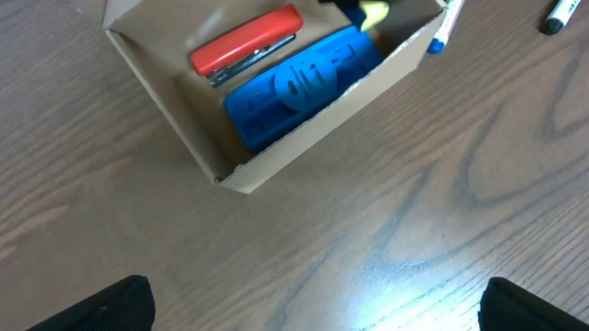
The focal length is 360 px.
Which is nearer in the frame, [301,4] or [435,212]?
[435,212]

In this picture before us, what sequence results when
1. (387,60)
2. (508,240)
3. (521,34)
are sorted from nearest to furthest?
(387,60), (508,240), (521,34)

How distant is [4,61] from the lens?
1.218 feet

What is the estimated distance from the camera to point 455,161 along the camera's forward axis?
0.308 meters

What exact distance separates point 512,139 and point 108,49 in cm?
39.3

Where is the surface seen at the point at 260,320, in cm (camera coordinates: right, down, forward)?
(-2.9, 13.4, 30.7)

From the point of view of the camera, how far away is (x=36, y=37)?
37.2 cm

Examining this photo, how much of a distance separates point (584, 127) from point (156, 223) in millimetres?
393

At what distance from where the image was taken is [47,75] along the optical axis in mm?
364

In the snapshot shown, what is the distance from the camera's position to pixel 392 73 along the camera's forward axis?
27.4cm

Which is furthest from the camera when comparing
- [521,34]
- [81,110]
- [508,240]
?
[81,110]

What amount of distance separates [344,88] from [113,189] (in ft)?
0.761

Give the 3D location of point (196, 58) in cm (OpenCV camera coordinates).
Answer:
(-8.1, -8.9, 30.2)

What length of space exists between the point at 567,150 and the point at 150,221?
378mm

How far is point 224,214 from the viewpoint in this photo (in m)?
0.324

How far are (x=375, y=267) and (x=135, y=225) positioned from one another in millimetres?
220

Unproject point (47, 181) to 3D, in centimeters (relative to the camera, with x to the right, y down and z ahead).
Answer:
(-23.3, 1.5, 34.7)

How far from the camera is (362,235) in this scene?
308mm

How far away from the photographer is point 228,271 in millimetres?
316

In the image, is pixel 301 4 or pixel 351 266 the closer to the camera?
pixel 351 266

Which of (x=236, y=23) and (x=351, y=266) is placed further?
(x=236, y=23)

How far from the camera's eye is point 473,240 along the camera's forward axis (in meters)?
0.296

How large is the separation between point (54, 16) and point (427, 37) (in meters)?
0.365
